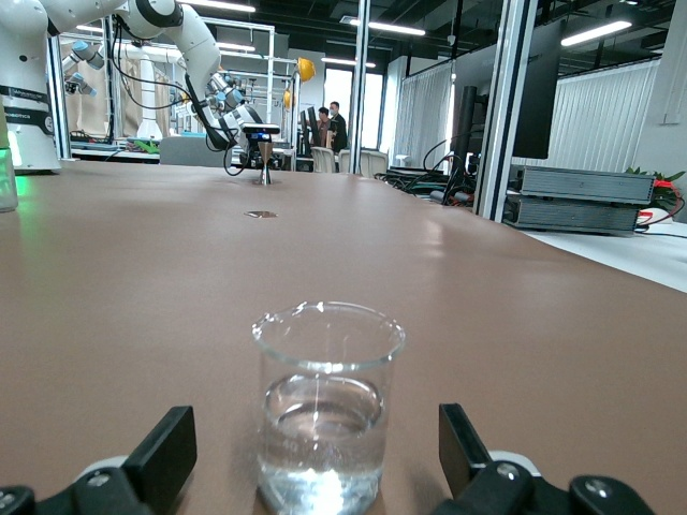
Question: distance the tumbler at <327, 376> and the spot at <515, 313>
Use cm. Tell me briefly.
Answer: Straight line: 19.3 cm.

Question: distance camera the spot at <235, 142>
Use cm. Tell me briefly.
Answer: Roughly 136.8 cm from the viewpoint.

Question: Could you estimate how far the tumbler at <327, 376> is from the camera? Use cm. Tell me briefly.
Answer: Roughly 20.2 cm.

Question: How far does the spot at <145, 33> lie from the point of view of this shot? Use cm. Tell me briefly.
Answer: Looks like 117.8 cm.

Question: Which is the closer of the two, the spot at <515, 313> or the spot at <353, 209>? Tell me briefly.
Answer: That's the spot at <515, 313>.

Question: What's the range from the camera to the spot at <654, 444>? Use cm. Tell me briefly.
Answer: 18.4 cm.

Question: I want to know how far the spot at <144, 319> is from the camera. Use cm. Tell me briefly.
Answer: Estimated at 27.2 cm.

Question: What's the range from the camera to the spot at <458, 386>? Use cm. Tell me briefly.
Answer: It's roughly 22.0 cm from the lens.

